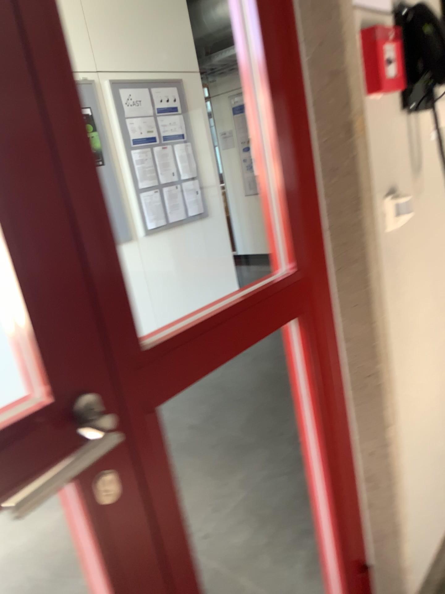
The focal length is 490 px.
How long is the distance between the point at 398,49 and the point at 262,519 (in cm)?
164

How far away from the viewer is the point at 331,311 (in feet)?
3.62

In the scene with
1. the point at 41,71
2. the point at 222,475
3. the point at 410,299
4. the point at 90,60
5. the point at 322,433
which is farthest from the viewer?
the point at 90,60

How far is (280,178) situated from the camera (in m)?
0.95

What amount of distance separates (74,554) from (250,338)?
153 centimetres

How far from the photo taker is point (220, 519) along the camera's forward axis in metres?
1.93

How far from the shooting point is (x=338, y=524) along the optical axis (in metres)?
1.18

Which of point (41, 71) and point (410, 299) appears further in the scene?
point (410, 299)

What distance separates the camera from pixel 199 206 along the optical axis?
181 inches

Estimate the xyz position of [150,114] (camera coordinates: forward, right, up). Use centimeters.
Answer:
(405, -60, 150)

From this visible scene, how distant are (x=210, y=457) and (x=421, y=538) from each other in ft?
3.56

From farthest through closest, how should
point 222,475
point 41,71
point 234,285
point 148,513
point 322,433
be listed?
point 234,285
point 222,475
point 322,433
point 148,513
point 41,71

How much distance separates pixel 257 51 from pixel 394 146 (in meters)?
0.49

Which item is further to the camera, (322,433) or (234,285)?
(234,285)

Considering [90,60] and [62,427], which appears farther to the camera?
[90,60]

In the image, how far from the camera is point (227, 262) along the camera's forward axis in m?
4.99

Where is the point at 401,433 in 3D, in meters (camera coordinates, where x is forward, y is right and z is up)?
(1.28, 0.46, -0.36)

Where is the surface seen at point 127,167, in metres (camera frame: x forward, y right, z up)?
(3.87, -0.76, 1.01)

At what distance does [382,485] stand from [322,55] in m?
0.99

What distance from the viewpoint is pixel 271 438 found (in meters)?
2.42

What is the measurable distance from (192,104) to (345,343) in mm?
3832

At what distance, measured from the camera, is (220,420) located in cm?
267

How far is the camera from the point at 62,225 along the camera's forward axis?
0.59 m
